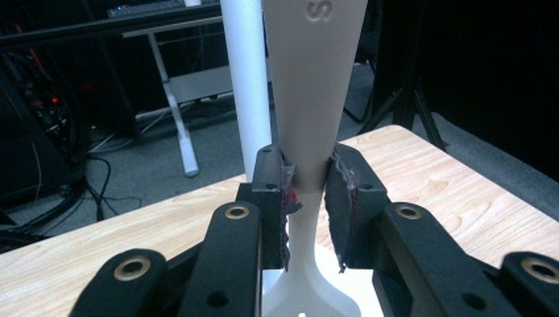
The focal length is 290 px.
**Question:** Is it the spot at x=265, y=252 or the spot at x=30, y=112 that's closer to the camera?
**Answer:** The spot at x=265, y=252

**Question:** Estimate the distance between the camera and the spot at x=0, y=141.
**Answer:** About 111.0 cm

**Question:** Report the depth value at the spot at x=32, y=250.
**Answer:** About 41.2 cm

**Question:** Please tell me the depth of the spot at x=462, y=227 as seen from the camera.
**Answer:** About 39.4 cm

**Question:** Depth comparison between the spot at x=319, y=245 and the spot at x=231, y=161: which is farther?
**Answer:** The spot at x=231, y=161

